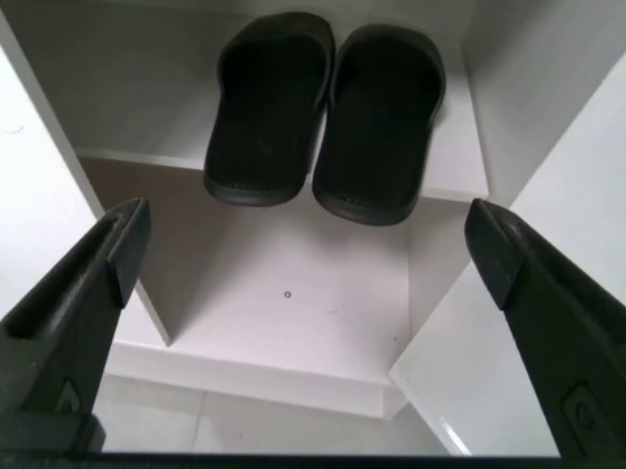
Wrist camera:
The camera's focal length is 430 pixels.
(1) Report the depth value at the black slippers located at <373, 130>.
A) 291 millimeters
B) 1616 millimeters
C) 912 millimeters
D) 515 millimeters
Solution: A)
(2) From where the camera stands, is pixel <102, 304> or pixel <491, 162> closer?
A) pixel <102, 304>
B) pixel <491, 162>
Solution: A)
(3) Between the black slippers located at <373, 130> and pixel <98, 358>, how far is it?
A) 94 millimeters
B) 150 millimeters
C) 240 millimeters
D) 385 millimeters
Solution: C)
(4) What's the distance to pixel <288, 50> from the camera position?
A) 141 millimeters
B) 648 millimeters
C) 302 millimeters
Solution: C)
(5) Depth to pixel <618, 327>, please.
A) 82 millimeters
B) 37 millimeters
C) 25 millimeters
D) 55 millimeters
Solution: A)
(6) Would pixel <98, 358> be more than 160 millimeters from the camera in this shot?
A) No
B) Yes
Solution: A)
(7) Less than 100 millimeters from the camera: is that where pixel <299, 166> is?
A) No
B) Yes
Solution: A)
